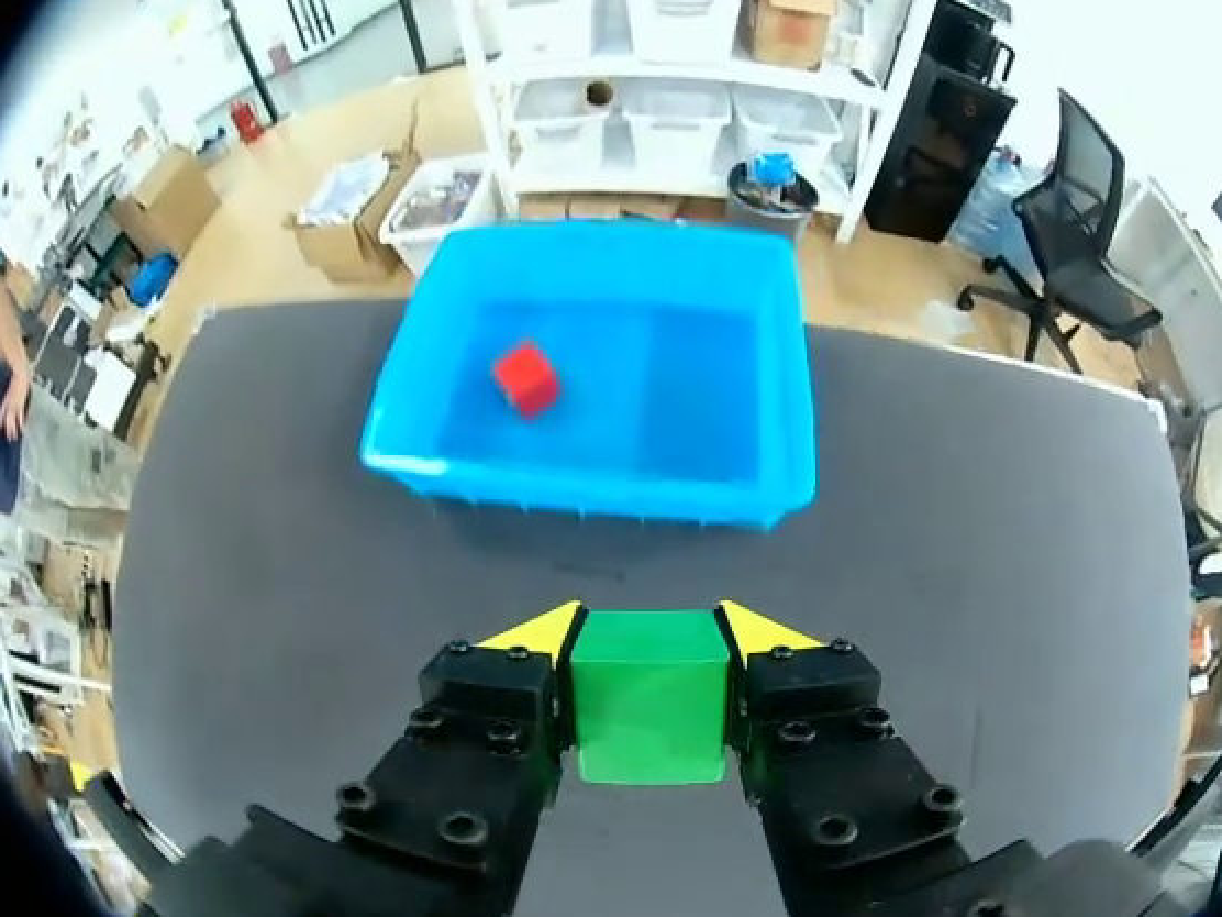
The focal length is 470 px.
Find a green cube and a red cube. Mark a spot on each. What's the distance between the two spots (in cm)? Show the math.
Green cube: at (645, 669), depth: about 8.4 cm
Red cube: at (524, 372), depth: about 25.9 cm
Gap in the image plane: about 11.6 cm
Depth gap = 25.9 - 8.4 = 17.5 cm
Total distance = sqrt(gap in the image plane^2 + depth gap^2) = sqrt(11.6^2 + 17.5^2) = 21.0 cm
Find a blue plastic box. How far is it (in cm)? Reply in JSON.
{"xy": [669, 324], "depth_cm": 31.1}
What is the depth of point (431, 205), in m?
1.240
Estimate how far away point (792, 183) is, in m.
1.105
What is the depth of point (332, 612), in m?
0.223
